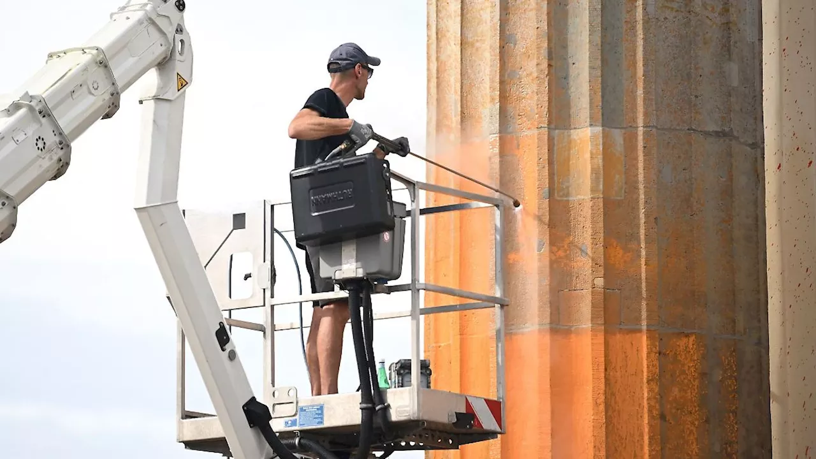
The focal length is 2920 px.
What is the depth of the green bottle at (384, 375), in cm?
1906.2
